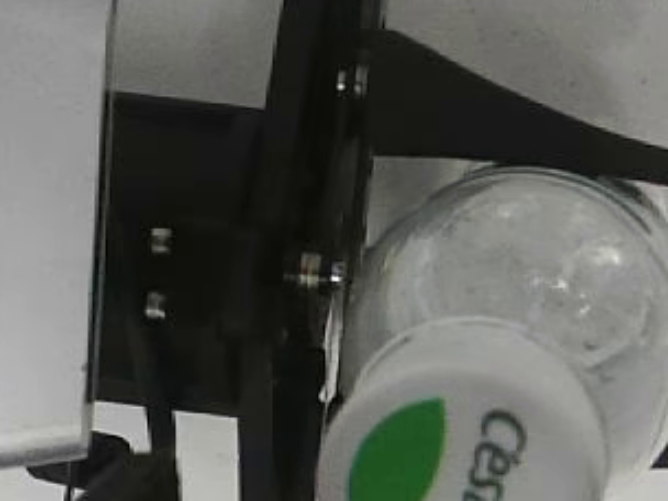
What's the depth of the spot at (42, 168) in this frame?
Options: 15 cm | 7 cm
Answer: 15 cm
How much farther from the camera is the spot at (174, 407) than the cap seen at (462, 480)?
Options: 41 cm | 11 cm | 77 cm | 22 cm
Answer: 11 cm
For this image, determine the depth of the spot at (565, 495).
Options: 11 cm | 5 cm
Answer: 11 cm
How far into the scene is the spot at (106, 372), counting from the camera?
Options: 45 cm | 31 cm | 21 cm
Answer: 21 cm
